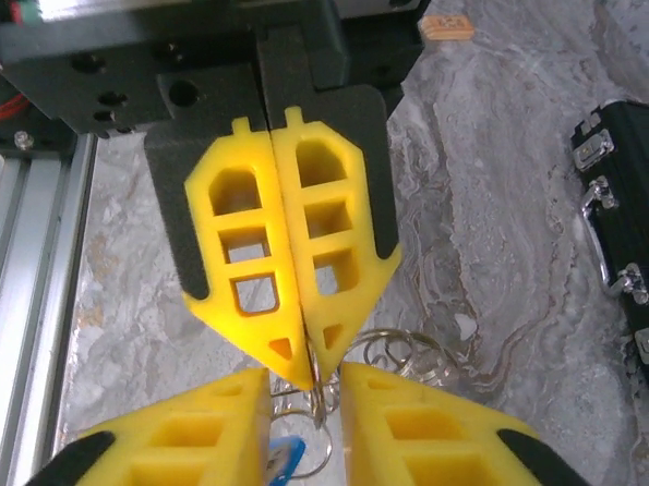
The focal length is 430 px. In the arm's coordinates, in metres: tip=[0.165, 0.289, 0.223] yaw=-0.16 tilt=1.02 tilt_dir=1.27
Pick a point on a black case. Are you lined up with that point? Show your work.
Black case: pixel (619, 215)
Where the gripper would land if it went straight down: (302, 389)
Gap right in the image ≈ 0.330 m
Gap up in the image ≈ 0.188 m
Image right, in the arm's axes = (cos(yaw), sin(yaw)) = (cos(-0.16), sin(-0.16)) = (0.987, -0.159)
Image up, in the arm's axes = (-sin(yaw), cos(yaw)) = (0.159, 0.987)
Move = gap right × image right + gap up × image up = 0.330 × (0.987, -0.159) + 0.188 × (0.159, 0.987) = (0.356, 0.133) m
New position = tip + move = (0.165, 0.289) + (0.356, 0.133) = (0.521, 0.422) m
Distance to move = √(0.356² + 0.133²) = 0.380 m
Lined up (within 0.02 m)? 0.380 ≥ 0.02, so no
